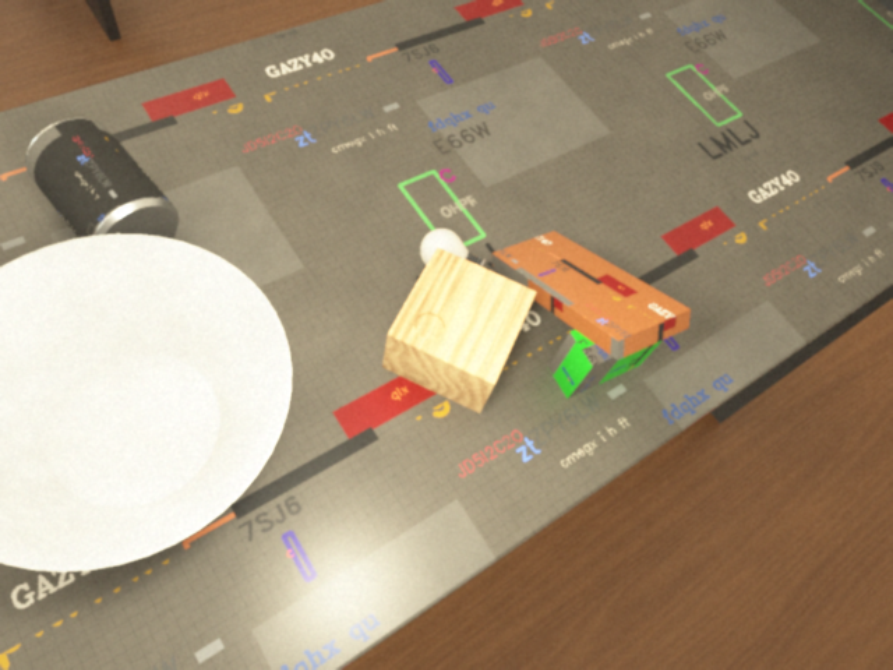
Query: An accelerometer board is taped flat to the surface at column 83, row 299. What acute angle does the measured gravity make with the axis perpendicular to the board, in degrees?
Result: 55
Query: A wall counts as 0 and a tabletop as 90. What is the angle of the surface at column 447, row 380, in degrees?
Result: 0
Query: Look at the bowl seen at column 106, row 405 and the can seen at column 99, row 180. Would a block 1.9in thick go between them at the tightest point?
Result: no
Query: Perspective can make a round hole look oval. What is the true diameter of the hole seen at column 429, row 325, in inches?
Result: 0.9
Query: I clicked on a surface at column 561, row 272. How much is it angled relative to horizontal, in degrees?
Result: 31
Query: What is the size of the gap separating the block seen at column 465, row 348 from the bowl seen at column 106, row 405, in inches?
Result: 3.2
